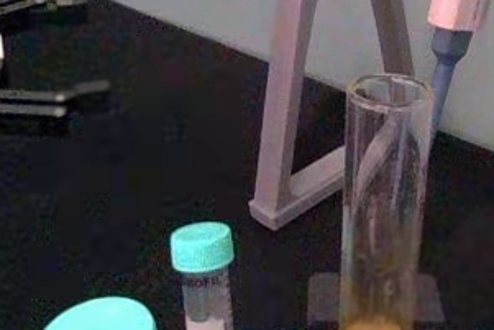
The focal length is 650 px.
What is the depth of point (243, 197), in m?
0.454
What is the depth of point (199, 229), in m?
0.232
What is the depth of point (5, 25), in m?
0.391
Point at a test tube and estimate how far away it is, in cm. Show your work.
Pixel: (383, 206)
Edge pixels: (342, 248), (419, 251)
Span in pixels = √((419 - 342)² + (251 - 248)²) = 77 px
Actual span ≈ 1.6 cm
Distance from the camera = focal length · actual span / span in pixels = 650 · 1.6 / 77 = 13.5 cm
